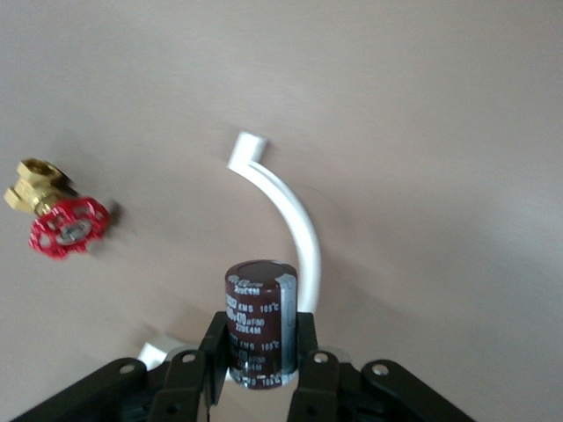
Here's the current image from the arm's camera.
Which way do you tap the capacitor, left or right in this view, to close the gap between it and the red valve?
left

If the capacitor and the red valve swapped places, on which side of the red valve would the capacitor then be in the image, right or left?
left

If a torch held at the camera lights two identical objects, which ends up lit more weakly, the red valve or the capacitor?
the red valve

